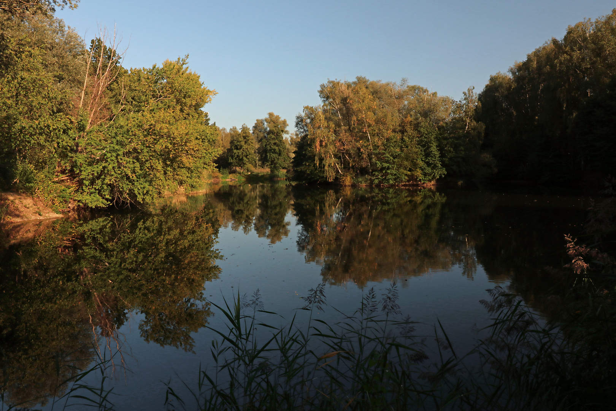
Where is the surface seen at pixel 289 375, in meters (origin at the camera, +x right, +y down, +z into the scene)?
(-0.18, 1.65, 3.96)

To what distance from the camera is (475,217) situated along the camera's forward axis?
20.5m

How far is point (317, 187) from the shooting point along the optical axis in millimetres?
50250

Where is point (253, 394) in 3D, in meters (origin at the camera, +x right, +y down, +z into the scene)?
(-0.51, 1.77, 3.81)

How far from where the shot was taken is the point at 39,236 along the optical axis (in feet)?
46.3

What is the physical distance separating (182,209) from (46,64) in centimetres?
1130

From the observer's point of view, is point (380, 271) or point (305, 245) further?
point (305, 245)

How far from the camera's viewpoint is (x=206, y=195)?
1454 inches

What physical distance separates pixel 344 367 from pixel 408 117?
1893 inches

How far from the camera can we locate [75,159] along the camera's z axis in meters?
17.7

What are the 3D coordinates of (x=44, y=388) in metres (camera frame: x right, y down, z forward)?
(-3.08, 2.14, 4.76)

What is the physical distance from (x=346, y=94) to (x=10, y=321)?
139 ft

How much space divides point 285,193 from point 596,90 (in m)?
29.1

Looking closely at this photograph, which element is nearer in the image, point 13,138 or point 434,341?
point 434,341

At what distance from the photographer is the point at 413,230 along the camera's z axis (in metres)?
16.2

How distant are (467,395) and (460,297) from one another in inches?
179

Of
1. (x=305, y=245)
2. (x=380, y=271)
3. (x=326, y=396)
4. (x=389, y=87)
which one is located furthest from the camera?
(x=389, y=87)

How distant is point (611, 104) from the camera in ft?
108

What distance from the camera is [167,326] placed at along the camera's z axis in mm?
6660

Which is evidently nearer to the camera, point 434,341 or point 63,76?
point 434,341

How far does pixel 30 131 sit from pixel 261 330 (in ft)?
49.9

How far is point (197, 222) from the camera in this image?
1880 cm

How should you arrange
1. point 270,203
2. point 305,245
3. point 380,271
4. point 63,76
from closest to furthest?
point 380,271
point 305,245
point 63,76
point 270,203
